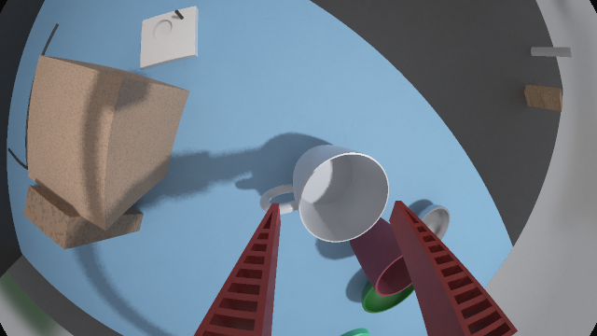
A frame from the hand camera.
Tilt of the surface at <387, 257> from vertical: 0 degrees
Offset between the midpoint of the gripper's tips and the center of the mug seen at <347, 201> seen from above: 3.4 centimetres
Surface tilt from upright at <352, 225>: 2 degrees
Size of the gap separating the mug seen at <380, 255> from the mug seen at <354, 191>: 4.7 centimetres
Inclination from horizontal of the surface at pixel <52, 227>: 28 degrees
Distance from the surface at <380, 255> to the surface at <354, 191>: 8.6 centimetres
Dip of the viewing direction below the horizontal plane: 71 degrees
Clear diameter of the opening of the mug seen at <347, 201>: 9.0 centimetres
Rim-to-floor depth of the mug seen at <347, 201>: 7.3 centimetres
